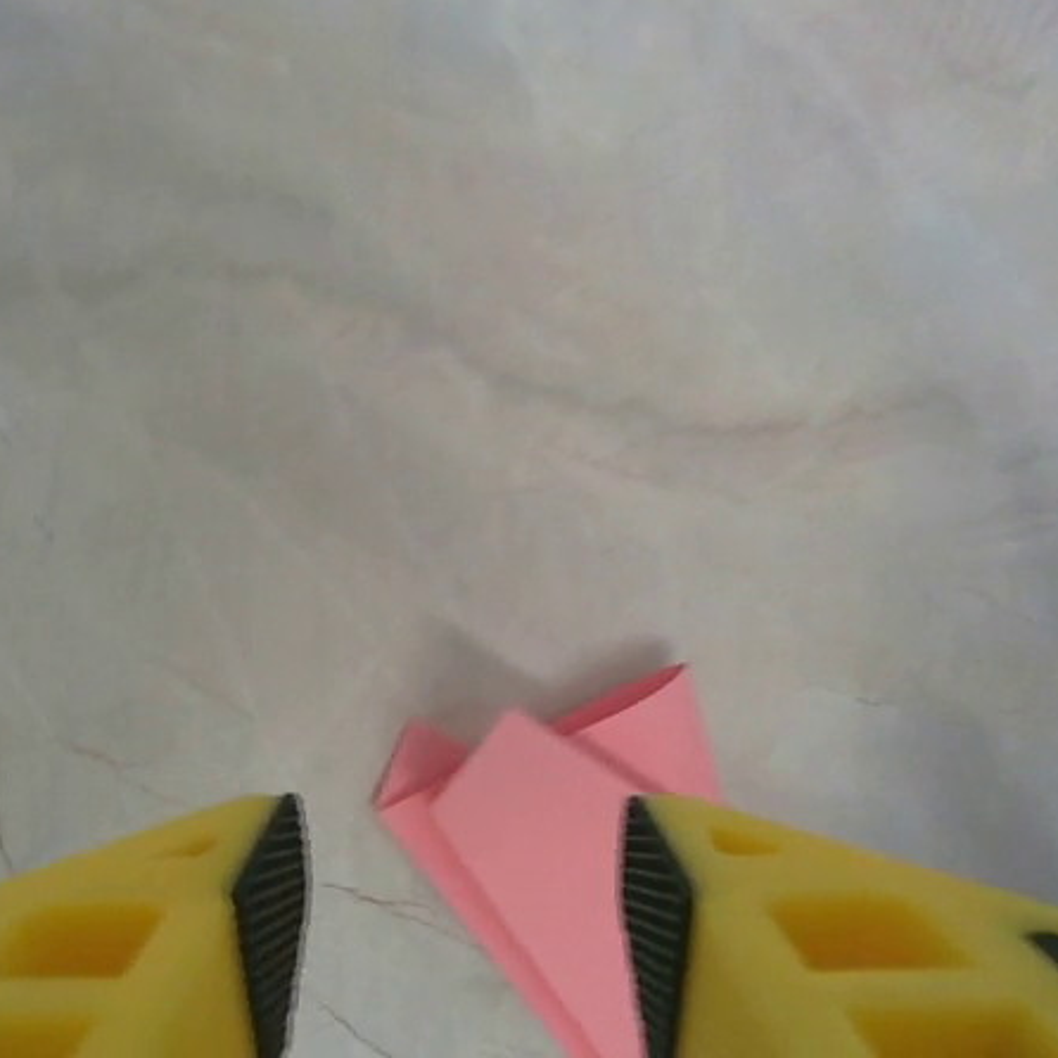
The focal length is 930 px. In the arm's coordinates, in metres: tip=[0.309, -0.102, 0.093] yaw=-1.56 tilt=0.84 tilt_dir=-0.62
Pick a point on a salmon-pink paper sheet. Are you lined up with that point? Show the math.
Salmon-pink paper sheet: at (506, 821)
Where the gripper would land if lowered straight down: (207, 775)
Error right in the image ≈ 0.055 m
Error up in the image ≈ -0.012 m
Image right, in the arm's axes = (cos(yaw), sin(yaw)) = (cos(-1.56), sin(-1.56)) = (0.011, -1.000)
Image up, in the arm's axes = (-sin(yaw), cos(yaw)) = (1.000, 0.011)
Move = error right × image right + error up × image up = 0.055 × (0.011, -1.000) + (-0.012) × (1.000, 0.011) = (-0.011, -0.055) m
Target = tip + move = (0.309, -0.102) + (-0.011, -0.055) = (0.298, -0.157) m
Length of the move = √((-0.011)² + (-0.055)²) = 0.056 m
Lined up (within 0.02 m)? 0.056 ≥ 0.02, so no
